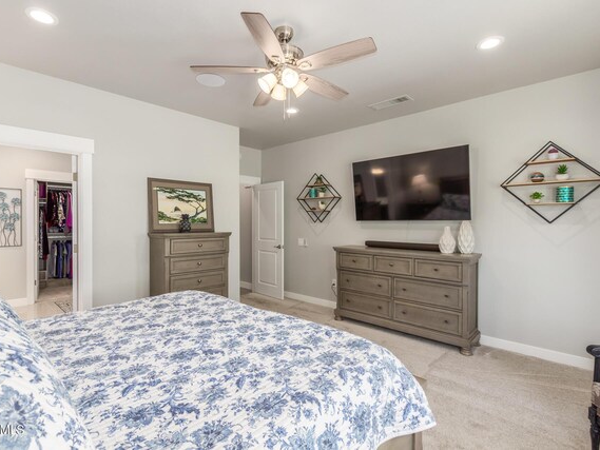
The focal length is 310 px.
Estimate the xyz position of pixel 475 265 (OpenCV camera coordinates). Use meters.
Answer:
(1.80, 0.41, 3.33)

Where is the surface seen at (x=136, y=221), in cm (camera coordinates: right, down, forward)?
(-181, -4, 340)

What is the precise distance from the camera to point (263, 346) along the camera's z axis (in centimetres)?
143

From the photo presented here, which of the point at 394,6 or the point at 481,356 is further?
the point at 481,356

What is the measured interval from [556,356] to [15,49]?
17.4 feet

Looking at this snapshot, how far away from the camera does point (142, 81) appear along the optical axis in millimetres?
2906

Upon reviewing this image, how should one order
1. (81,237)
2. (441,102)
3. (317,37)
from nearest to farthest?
(317,37), (81,237), (441,102)

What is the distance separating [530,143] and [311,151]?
2762 millimetres

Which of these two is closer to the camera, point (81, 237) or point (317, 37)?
point (317, 37)

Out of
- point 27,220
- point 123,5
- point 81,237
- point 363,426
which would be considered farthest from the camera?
point 27,220

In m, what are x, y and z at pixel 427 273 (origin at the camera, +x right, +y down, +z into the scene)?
(1.33, 0.51, 3.34)

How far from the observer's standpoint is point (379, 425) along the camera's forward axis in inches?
46.4

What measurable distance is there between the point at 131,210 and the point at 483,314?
3964 mm

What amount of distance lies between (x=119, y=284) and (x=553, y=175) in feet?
14.5

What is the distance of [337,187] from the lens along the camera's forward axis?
15.2 feet

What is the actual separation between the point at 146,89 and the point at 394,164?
2.89 meters

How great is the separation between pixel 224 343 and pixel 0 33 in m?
2.69

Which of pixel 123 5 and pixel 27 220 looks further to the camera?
pixel 27 220

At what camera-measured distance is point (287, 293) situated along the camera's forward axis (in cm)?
532

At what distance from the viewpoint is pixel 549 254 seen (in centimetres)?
307

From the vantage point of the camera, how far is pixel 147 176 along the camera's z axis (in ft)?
11.4

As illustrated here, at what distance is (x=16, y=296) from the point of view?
14.4ft

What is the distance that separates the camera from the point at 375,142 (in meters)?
4.25
